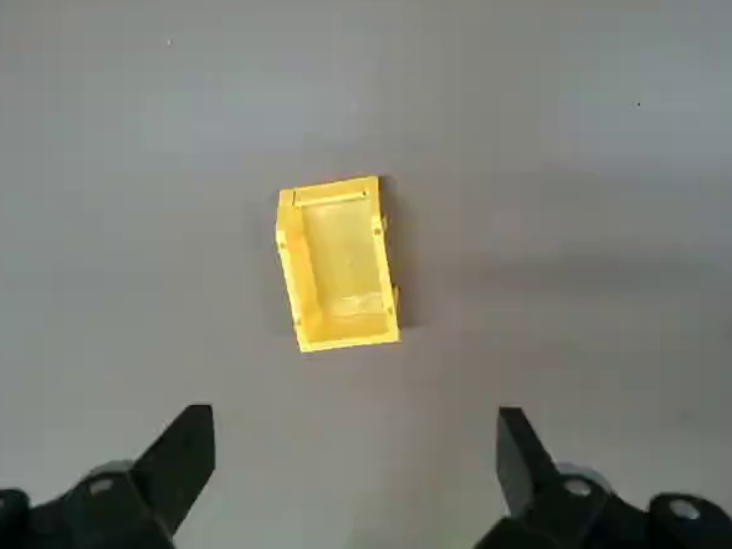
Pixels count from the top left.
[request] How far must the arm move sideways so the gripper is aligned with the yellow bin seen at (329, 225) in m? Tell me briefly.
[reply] 0.063 m left or so.
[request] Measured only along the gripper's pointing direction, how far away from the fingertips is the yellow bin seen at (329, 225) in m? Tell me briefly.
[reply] 0.425 m in the pointing direction.
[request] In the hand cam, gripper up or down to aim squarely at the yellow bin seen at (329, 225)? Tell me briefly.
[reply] Up.
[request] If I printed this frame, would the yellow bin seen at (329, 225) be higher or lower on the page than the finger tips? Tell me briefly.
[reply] In the frame, the yellow bin seen at (329, 225) appears higher than the finger tips.
